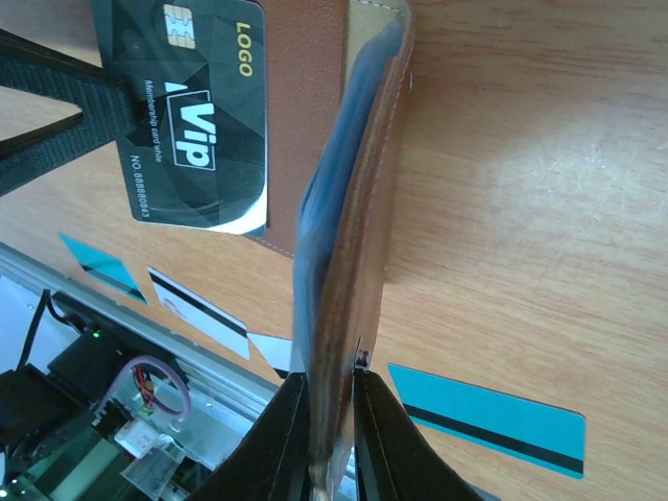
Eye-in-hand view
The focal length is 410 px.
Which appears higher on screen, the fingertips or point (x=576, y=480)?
the fingertips
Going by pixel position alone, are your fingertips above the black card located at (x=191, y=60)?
no
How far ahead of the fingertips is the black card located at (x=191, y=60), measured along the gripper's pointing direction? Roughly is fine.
7 centimetres
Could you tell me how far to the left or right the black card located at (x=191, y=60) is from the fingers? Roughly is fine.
left by 4 centimetres
